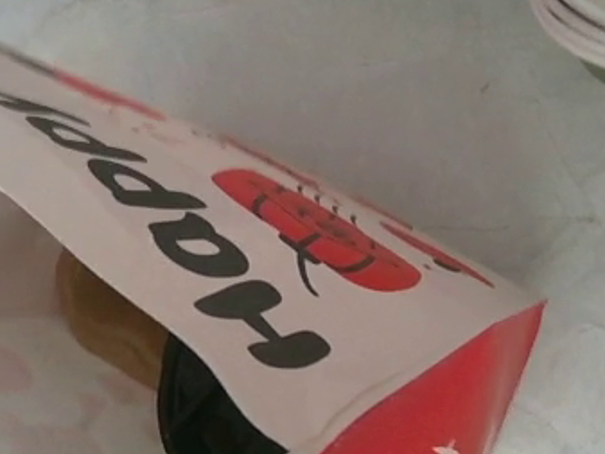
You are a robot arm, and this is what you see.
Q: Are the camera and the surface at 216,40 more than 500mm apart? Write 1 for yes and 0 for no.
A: 0
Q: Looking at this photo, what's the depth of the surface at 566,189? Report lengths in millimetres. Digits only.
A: 325
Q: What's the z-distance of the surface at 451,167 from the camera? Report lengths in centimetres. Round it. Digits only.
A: 34
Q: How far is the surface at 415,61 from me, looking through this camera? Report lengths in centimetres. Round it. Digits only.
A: 35
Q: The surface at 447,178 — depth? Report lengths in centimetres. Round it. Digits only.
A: 34
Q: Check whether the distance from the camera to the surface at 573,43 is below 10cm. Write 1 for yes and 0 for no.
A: 0
